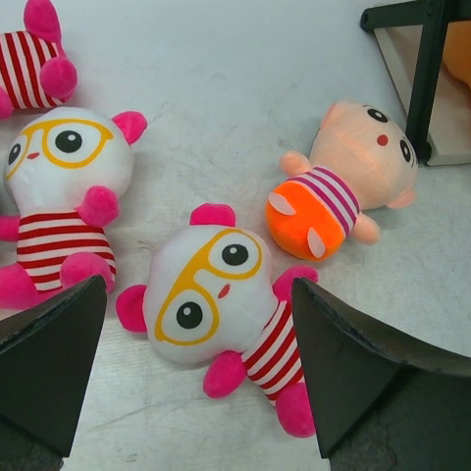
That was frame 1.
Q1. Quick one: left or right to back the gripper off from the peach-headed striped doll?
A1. left

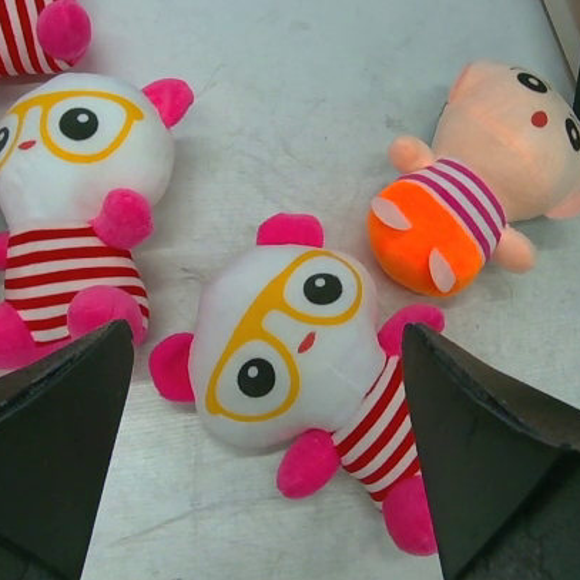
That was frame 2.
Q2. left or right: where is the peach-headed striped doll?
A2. right

